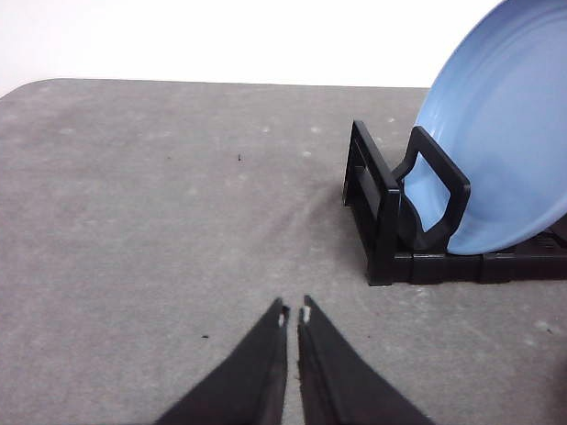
Distance of the point at [532, 185] relative to the point at [67, 292]? [cm] A rough figure will do. Format: JSON -> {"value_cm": 32}
Range to the point at [365, 120]? [cm] A rough figure will do. Format: JSON -> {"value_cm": 58}
Tell me the distance from the viewpoint to the point at [95, 120]. [cm] A rough figure will do. Format: JSON -> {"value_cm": 55}
How far away from the viewer does the point at [557, 391] sit? [cm] A rough figure will do. Format: JSON -> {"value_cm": 23}
how far away is the point at [67, 292] from the camera in this shot
[cm] A rough figure will do. Format: JSON -> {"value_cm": 29}
